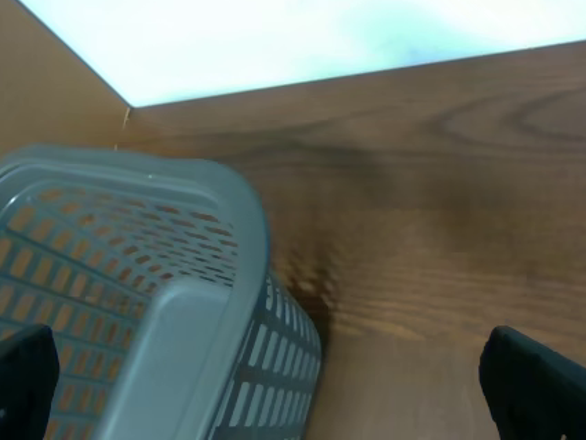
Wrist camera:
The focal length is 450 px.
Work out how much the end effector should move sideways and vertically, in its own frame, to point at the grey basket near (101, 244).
Left by 6.8 inches and down by 7.2 inches.
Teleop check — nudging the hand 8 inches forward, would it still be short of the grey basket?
Yes.
